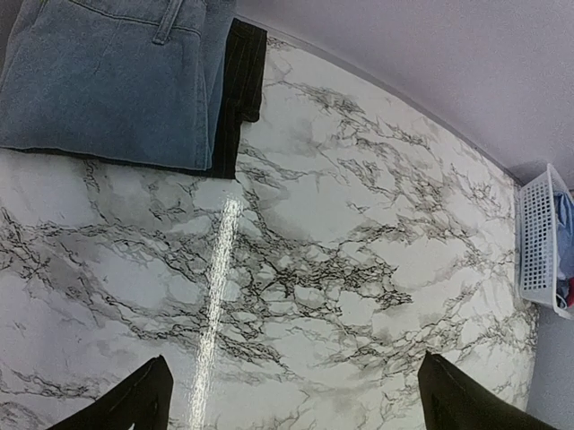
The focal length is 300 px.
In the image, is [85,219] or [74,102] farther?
[85,219]

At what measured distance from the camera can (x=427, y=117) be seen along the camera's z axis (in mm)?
481

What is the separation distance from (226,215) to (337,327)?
179 mm

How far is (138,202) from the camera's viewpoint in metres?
0.268

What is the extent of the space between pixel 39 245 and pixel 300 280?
276 mm

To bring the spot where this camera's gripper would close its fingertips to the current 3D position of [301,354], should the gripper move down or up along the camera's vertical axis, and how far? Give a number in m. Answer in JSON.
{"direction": "down", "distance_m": 0.093}

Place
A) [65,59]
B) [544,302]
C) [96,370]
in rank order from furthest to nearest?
[544,302], [96,370], [65,59]

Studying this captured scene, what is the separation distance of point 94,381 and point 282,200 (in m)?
0.275

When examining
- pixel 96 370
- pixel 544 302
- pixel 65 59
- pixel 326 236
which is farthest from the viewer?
pixel 544 302

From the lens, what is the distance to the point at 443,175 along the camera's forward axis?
1.543ft

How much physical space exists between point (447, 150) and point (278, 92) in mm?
328

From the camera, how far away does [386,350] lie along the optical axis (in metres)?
0.359

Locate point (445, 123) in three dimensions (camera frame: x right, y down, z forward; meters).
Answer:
(0.290, -0.186, 0.505)

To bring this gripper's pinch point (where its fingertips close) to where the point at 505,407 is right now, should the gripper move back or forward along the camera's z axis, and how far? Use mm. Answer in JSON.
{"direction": "back", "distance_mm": 40}

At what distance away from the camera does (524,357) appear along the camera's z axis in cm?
53.7

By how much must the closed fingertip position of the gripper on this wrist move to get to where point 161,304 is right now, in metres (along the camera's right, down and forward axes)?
(-0.125, 0.026, 0.169)

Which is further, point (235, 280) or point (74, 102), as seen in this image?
point (235, 280)

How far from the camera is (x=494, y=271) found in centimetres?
50.2

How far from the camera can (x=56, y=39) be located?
19.0cm

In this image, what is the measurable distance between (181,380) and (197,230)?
0.495 feet

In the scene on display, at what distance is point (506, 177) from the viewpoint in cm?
59.4

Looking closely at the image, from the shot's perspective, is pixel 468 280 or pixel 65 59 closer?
pixel 65 59

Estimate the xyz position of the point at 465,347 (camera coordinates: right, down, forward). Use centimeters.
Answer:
(29.7, 21.7, 43.3)

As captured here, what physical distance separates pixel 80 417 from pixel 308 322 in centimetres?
28.6

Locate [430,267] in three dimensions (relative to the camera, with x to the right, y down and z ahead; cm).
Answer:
(20.5, 6.9, 41.8)

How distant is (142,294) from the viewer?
0.255m

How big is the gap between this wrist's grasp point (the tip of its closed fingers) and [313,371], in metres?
0.250
